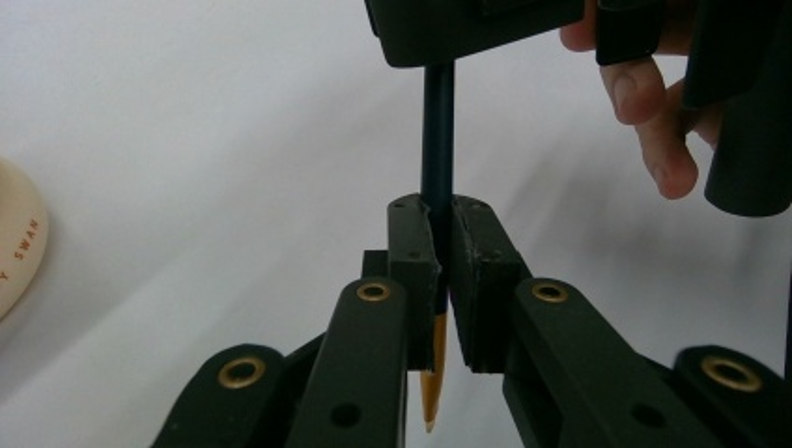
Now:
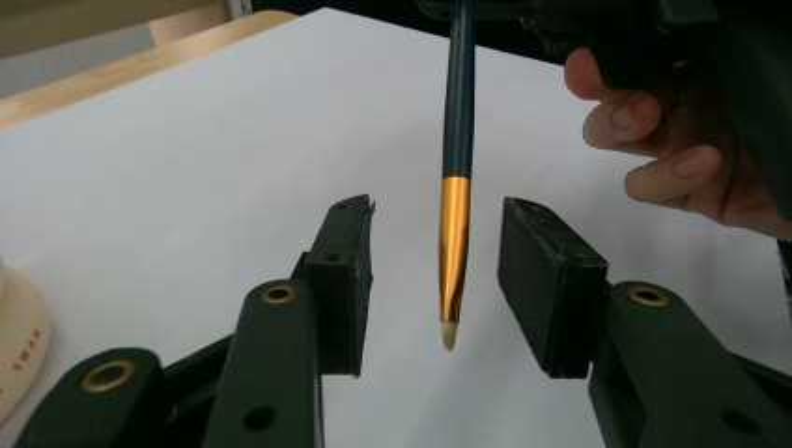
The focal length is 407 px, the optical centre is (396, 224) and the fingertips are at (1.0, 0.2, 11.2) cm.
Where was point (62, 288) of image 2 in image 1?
[56, 179]
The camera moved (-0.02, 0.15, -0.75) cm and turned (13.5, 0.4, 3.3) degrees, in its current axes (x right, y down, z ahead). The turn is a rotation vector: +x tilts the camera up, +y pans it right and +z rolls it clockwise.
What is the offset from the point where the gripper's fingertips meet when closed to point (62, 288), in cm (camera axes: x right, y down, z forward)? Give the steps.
Same point in image 1: (56, 179)
Lens distortion: small
With the camera's turn undone = (56, 179) rotated by (-13.5, -0.4, -3.3) degrees = (49, 295)
Parallax in x = 49 - 62 = -13 px
Pixels from centre = 49 - 396 = -347 px
Depth = (focal length * move right - pixels from centre * move ahead) / parallax = (407 * (-0.02) - (-347) * (-0.75)) / (-13) = (-8.14 - 260.25) / (-13) = -268.39 / (-13) = 20.6 cm
Right of the camera: about -17.1 cm
Down from the camera: about 3.3 cm
From the fingertips = (right, down, depth) - fingertips = (-17.1, 3.3, 20.6) - (1.0, 0.2, 11.2) = (-18.1, 3.1, 9.4) cm
Between the fingers? no
